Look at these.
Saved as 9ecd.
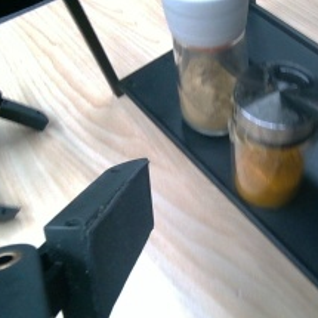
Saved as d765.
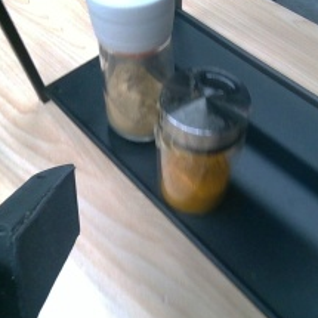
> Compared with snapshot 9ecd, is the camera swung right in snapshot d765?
yes
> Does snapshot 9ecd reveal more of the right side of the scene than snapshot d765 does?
no
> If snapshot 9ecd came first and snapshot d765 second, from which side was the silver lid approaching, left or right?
right
